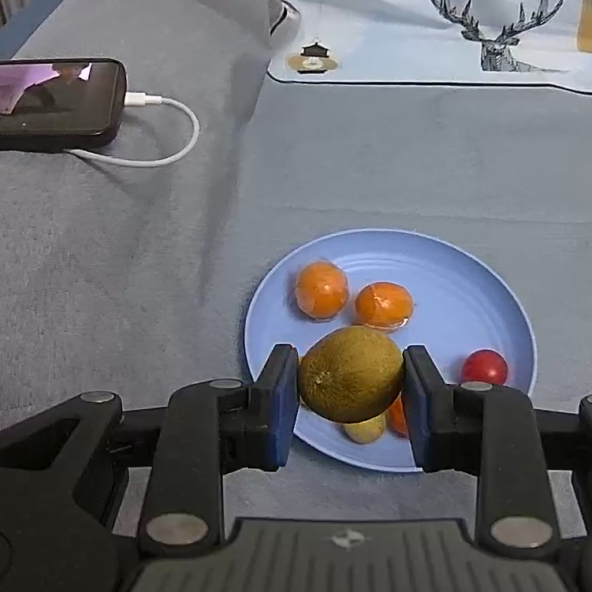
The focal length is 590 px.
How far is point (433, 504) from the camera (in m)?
0.326
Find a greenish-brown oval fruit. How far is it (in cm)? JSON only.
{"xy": [351, 374], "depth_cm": 12.9}
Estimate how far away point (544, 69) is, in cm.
70.4
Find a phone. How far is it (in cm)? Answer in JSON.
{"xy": [0, 105], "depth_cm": 28.9}
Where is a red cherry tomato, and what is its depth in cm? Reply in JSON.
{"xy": [485, 366], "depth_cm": 37.4}
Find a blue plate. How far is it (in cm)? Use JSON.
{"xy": [473, 266], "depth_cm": 43.9}
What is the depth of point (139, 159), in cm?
32.3
